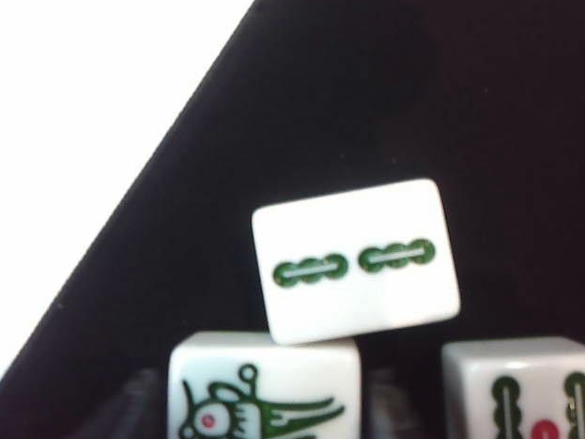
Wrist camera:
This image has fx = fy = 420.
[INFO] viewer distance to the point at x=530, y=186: 4.6 in
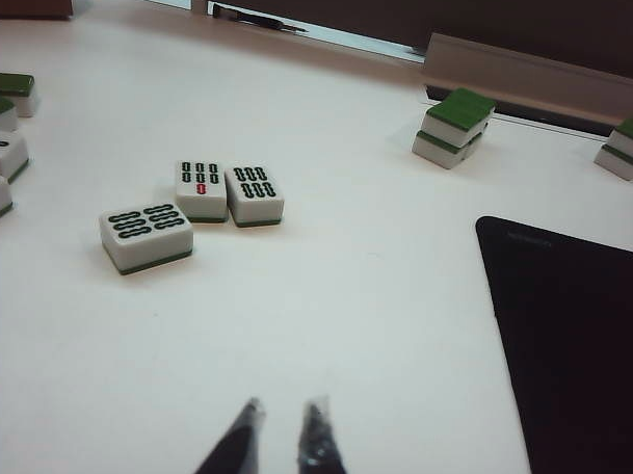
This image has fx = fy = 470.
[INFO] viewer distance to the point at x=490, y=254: 14.0 in
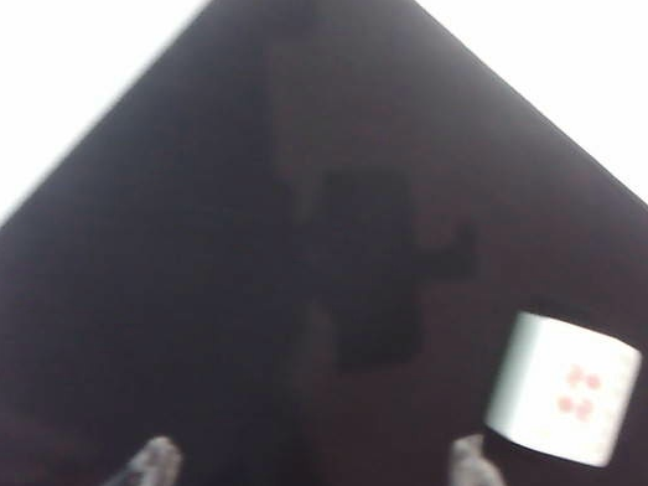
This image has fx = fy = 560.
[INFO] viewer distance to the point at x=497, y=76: 8.3 in
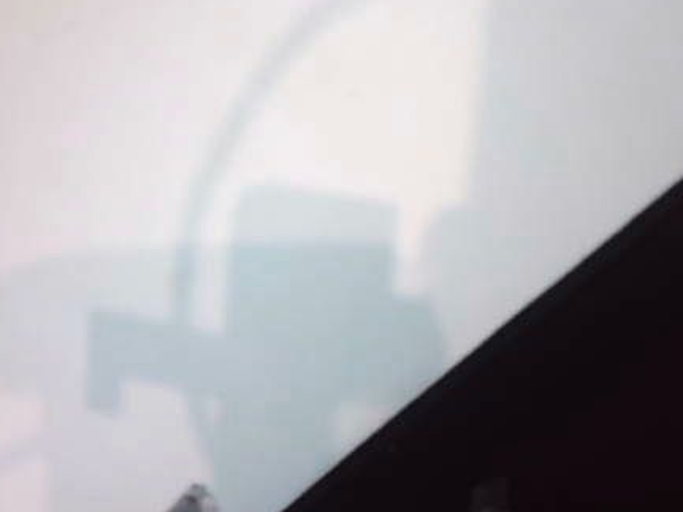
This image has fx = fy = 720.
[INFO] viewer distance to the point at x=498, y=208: 4.2 in
